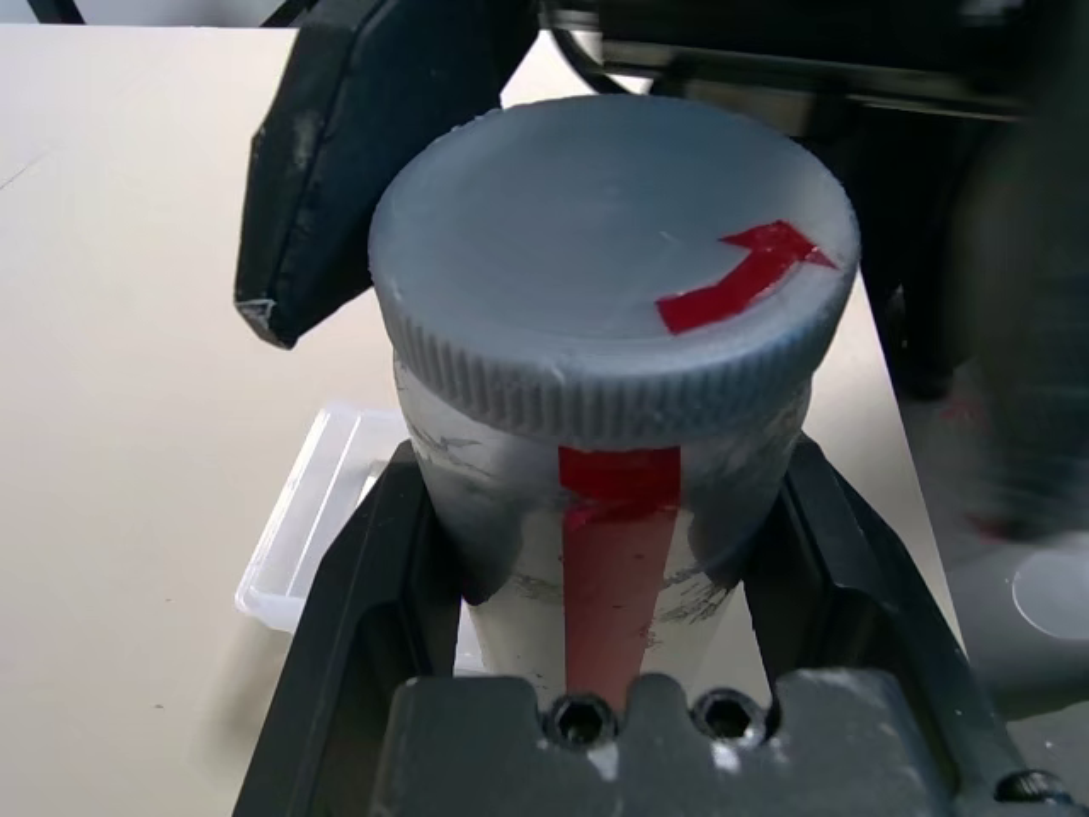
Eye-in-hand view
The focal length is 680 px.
[request] Camera-to-bottle seen at [613, 545] range? Measure in centimeters. Tell me briefly.
[reply] 8.0 centimetres, roughly.
[request] Quick check: the grey cap seen at [596, 254] wider than 2.4 centimetres? (Y/N)
[reply] Y
[request] please estimate depth for the grey cap seen at [596, 254]
Measure in centimeters. Answer in a sentence.
[reply] I'd say 7.1 centimetres.
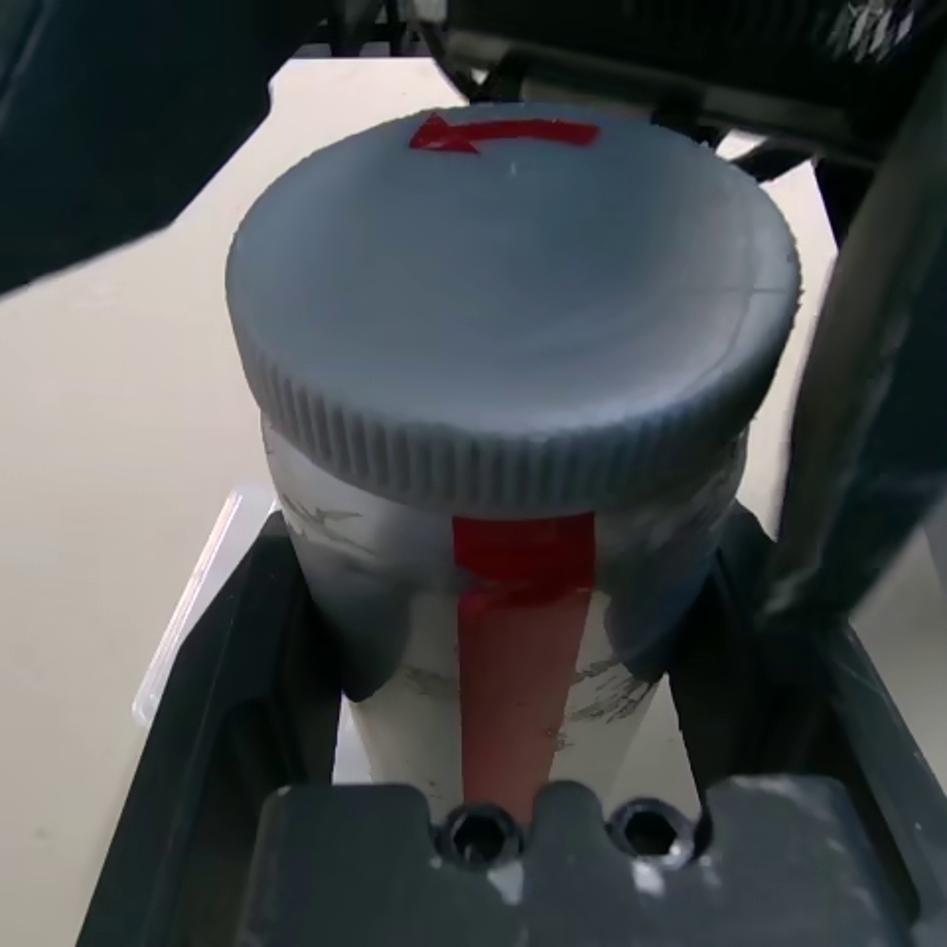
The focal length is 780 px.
[request] Camera-to-round grey cap seen at [515, 318] range? Measure in centimeters. Tell me briefly.
[reply] 6.6 centimetres, roughly.
[request] Quick check: the round grey cap seen at [515, 318] wider than 10 centimetres? (Y/N)
[reply] N
